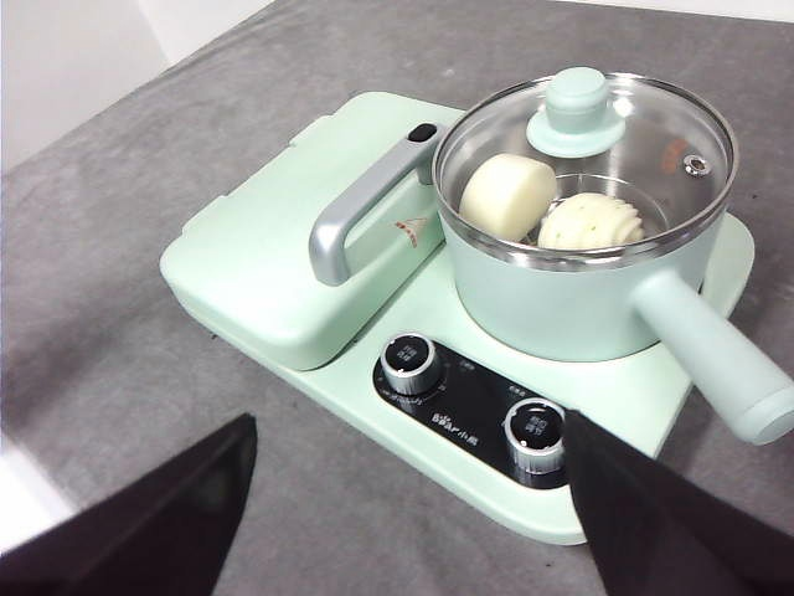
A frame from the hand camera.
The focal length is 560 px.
Along the approach axis, how far is the smooth bun seen at (508, 194) ahead of the jaws?
1: 226mm
2: 82mm
3: 136mm
1
Robot, how far forward along the gripper's axis is the small steamer from your fingertips?
1: 85mm
2: 530mm
3: 288mm
4: 157mm
4
In the direction the gripper is pointing, how far off is the ribbed bun seen at (592, 224)?
1: 140mm
2: 199mm
2
Which horizontal and vertical shift centers the end effector on the smooth bun seen at (508, 194)?
1: left 59mm, then up 9mm
2: right 59mm, then up 9mm
2
Which way to the ribbed bun seen at (592, 224) from the tool tip, left or right?
1: left
2: right
2
Do we move right or left to line up with the small steamer?
1: left
2: right
2
